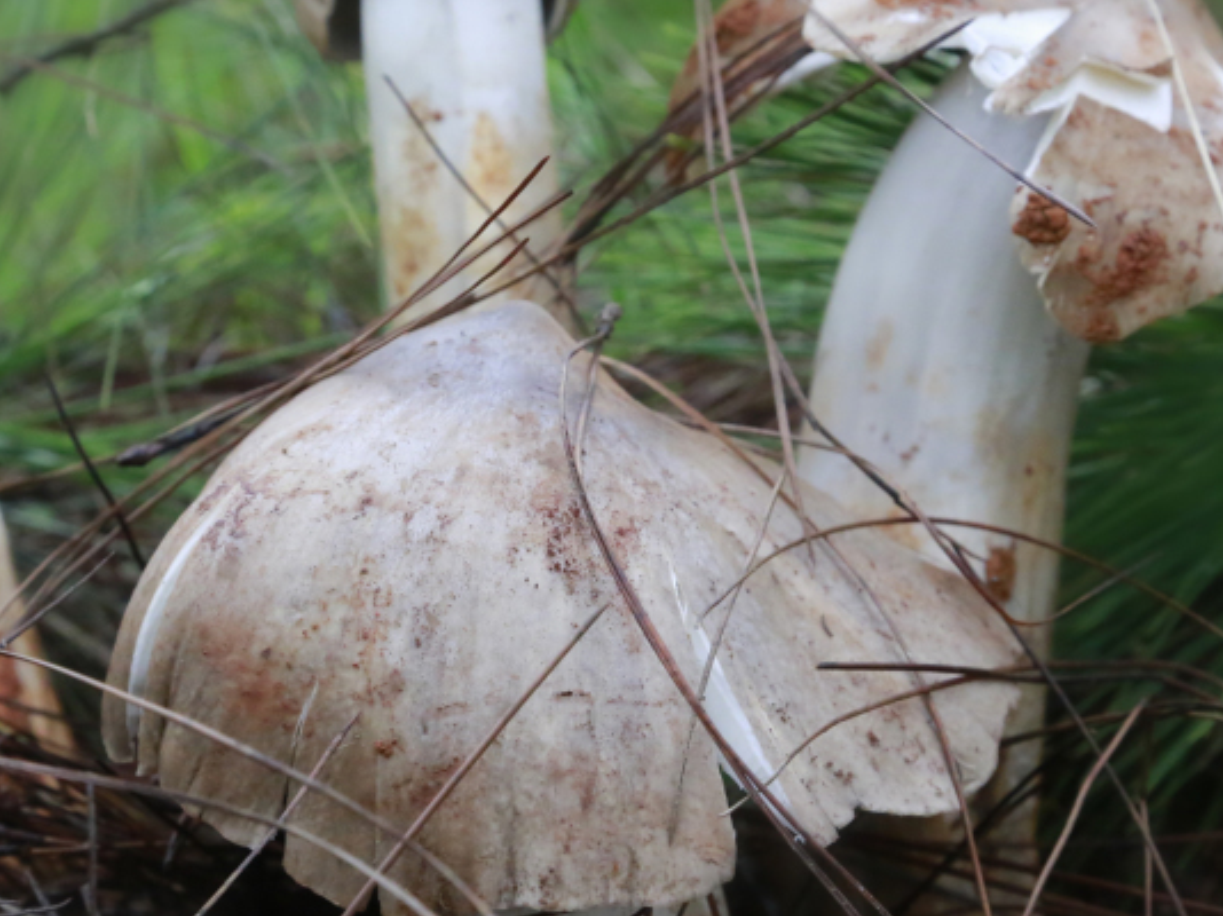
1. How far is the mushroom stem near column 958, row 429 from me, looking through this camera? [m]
0.214 m
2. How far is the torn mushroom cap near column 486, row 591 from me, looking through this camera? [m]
0.170 m
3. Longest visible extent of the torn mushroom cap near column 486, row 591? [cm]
7.6 cm
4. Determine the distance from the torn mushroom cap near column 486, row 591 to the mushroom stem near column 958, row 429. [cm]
6.8 cm
